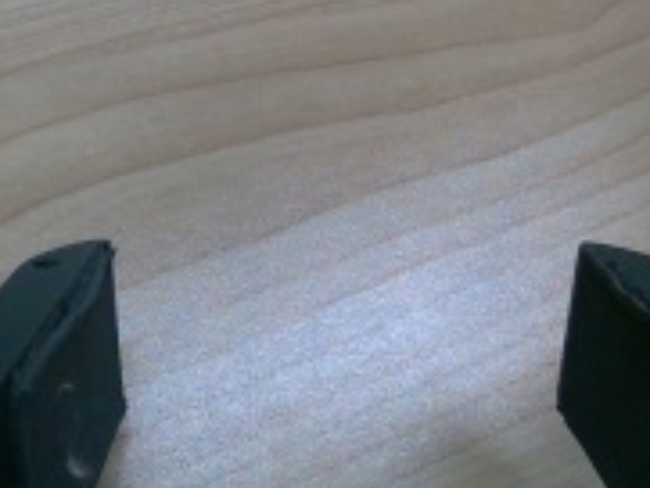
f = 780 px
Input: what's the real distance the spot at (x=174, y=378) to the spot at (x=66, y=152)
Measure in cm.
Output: 4.3 cm or so.
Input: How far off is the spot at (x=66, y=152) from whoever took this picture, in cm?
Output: Close to 12.9 cm.
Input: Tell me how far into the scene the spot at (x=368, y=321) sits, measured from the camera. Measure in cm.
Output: Approximately 12.3 cm.
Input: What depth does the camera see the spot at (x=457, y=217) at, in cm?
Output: Looks like 13.6 cm.
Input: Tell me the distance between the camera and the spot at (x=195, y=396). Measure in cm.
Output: It's about 11.2 cm away.
